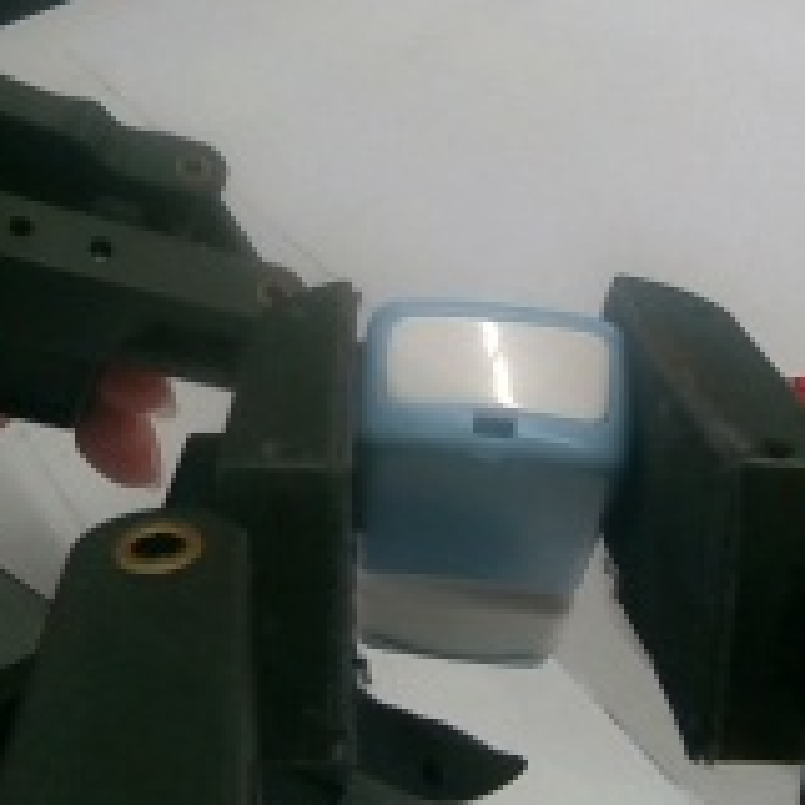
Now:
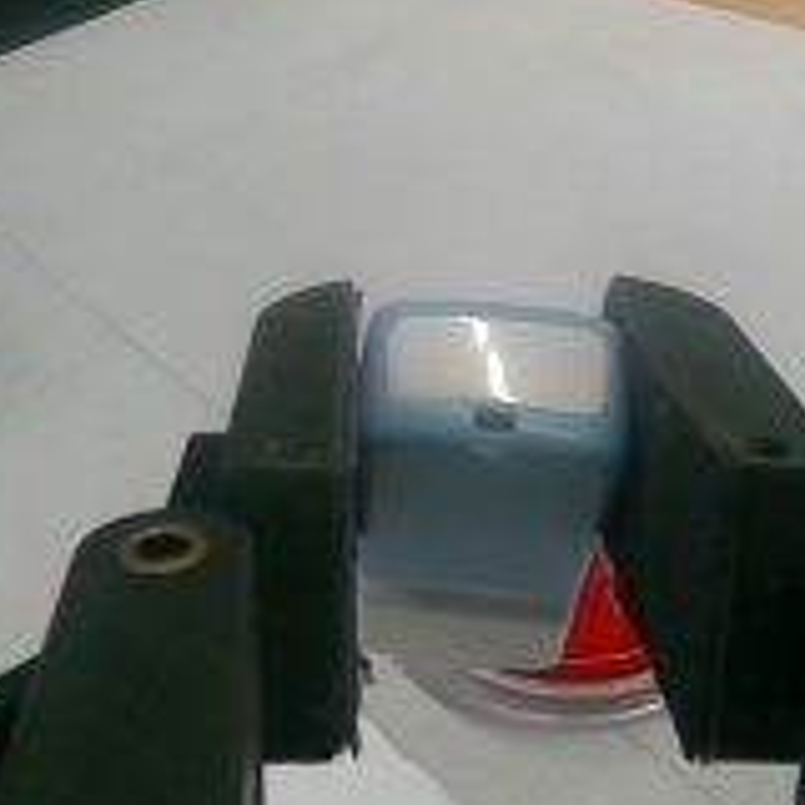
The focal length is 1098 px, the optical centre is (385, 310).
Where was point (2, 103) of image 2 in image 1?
[182, 10]
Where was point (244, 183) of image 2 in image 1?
[442, 107]
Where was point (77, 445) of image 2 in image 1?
hidden
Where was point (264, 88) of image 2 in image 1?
[459, 3]
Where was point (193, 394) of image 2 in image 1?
hidden
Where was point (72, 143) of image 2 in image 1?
[257, 56]
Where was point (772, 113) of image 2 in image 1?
out of view
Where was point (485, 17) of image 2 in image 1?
out of view
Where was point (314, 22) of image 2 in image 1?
out of view
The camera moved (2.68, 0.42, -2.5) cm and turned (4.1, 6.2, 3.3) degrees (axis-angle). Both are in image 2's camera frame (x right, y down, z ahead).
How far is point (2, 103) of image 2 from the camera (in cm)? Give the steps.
In image 1: (182, 10)
Lens distortion: small
With the camera's turn undone = (182, 10) rotated by (-4.1, -6.2, -3.3) degrees = (46, 102)
Parallax in x = 46 − 2 = 44 px
Pixels from centre = 46 − 385 = -339 px
Depth = (focal length × move right − pixels from centre × move ahead) / parallax = (1098 × 2.68 − (-339) × (-2.5)) / 44 = (2942.64 − 847.5) / 44 = 2095.14 / 44 = 47.6 cm
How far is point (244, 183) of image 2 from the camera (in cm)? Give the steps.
In image 1: (442, 107)
Lens distortion: small
With the camera's turn undone = (442, 107) rotated by (-4.1, -6.2, -3.3) degrees = (314, 188)
Parallax in x = 314 − 244 = 70 px
Pixels from centre = 314 − 385 = -71 px
Depth = (focal length × move right − pixels from centre × move ahead) / parallax = (1098 × 2.68 − (-71) × (-2.5)) / 70 = (2942.64 − 177.5) / 70 = 2765.14 / 70 = 39.5 cm
